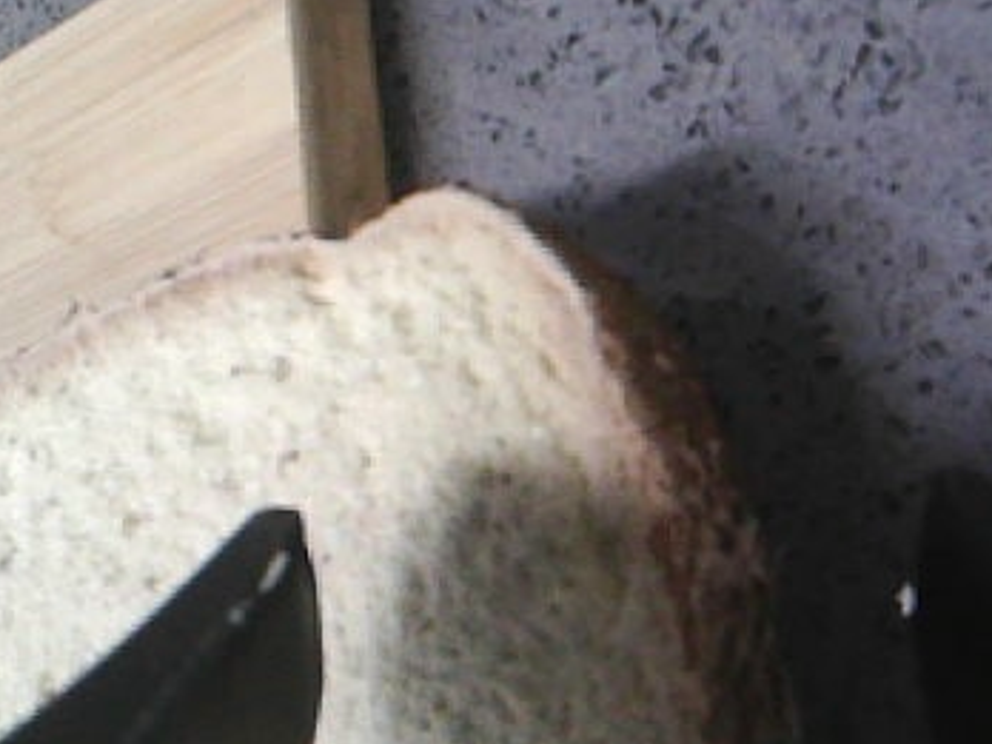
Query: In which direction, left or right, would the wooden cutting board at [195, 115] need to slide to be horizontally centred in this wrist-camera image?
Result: Right.
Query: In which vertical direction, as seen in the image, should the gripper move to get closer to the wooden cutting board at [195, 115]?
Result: Up.
